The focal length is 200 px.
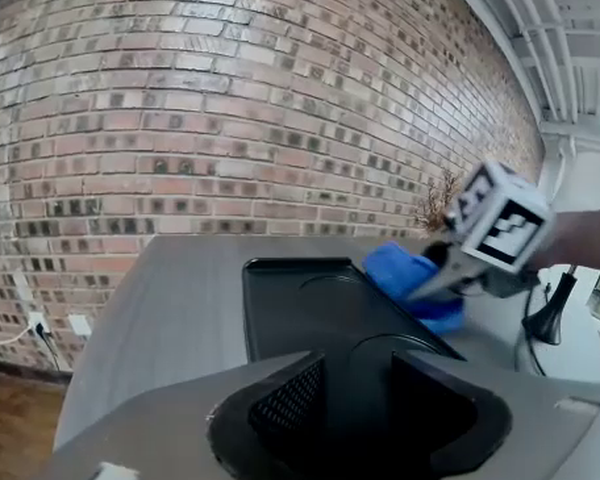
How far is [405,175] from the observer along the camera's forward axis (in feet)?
2.65

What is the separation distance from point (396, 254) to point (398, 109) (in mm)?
785

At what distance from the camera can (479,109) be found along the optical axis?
0.81m

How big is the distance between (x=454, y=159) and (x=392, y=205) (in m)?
0.54

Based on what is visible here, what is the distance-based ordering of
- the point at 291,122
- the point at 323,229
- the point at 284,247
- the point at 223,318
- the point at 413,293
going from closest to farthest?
the point at 413,293, the point at 223,318, the point at 284,247, the point at 291,122, the point at 323,229

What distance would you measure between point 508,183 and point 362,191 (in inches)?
27.71

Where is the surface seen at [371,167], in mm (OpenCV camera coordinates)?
(281, -301, 746)

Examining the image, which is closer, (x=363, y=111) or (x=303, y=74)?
(x=303, y=74)

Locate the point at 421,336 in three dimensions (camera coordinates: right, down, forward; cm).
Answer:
(8.8, 7.3, 12.0)

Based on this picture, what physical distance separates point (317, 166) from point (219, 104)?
14.64 inches

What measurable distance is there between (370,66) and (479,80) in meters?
0.93

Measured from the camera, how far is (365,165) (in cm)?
73.5

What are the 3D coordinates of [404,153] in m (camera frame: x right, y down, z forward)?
(0.449, -0.400, 0.764)

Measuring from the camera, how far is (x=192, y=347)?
196mm

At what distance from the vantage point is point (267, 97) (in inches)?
22.18

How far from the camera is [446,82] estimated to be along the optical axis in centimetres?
68.9

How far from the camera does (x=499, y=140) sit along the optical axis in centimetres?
95.5

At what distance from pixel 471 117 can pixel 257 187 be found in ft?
4.25

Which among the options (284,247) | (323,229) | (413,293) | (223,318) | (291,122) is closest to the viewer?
(413,293)

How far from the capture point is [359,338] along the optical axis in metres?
0.12

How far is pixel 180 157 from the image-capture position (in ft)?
1.82

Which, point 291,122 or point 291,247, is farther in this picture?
point 291,122

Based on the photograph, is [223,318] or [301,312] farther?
[223,318]
